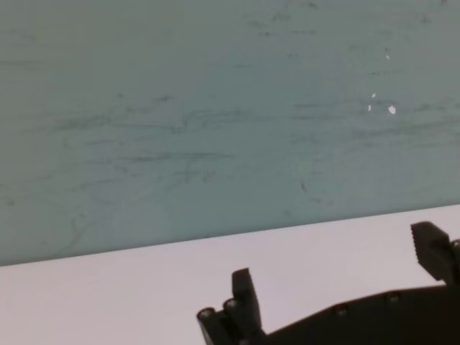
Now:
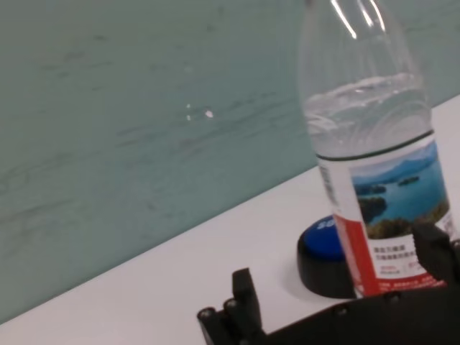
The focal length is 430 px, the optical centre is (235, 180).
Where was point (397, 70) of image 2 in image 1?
out of view
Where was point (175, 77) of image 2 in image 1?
[370, 64]
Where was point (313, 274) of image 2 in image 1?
out of view
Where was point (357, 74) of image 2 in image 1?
out of view
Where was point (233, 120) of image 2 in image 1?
[416, 123]
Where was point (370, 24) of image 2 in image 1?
out of view
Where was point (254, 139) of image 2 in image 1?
[431, 149]
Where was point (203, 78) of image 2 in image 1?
[399, 71]
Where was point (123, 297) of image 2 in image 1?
[259, 263]
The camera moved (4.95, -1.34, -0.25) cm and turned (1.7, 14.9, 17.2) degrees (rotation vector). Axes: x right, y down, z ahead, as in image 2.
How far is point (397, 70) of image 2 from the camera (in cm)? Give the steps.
Same point in image 1: out of view, so can't triangulate
Depth ≈ 20.7 cm
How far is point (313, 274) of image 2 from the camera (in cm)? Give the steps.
Same point in image 1: out of view, so can't triangulate
Depth ≈ 32.4 cm
